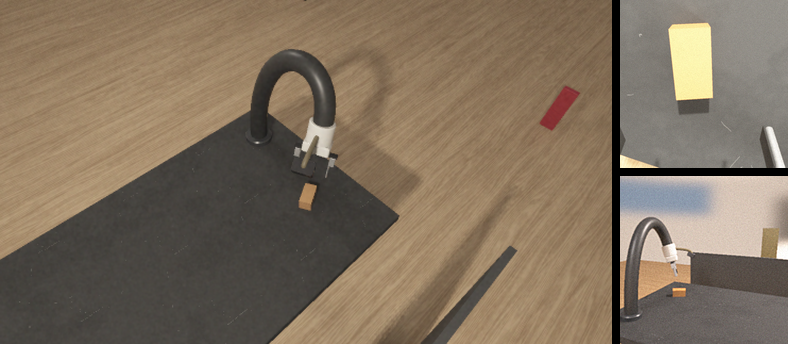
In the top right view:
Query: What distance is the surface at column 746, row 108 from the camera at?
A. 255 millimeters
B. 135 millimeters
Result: A
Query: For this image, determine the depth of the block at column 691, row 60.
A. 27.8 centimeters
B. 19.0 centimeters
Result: B
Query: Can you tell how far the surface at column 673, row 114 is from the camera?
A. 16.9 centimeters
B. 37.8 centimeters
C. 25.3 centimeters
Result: C
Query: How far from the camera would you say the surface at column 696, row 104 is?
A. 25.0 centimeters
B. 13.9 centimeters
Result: A
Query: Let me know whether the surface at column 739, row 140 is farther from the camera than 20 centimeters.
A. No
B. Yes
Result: B
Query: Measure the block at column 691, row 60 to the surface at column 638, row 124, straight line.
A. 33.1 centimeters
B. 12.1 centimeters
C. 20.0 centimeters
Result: B
